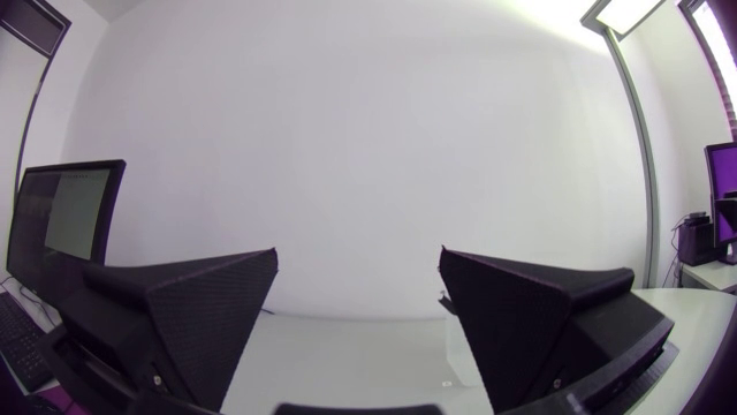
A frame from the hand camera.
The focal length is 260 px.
lens-to-point <487, 360> distance:
7 centimeters
sensor-to-point <410, 385> distance:
38 centimeters
point <390, 297> distance from viewpoint:
77 centimeters
depth of point <190, 150>:
88 centimeters
point <264, 377> camera depth:
38 centimeters
depth to point <166, 161>:
88 centimeters
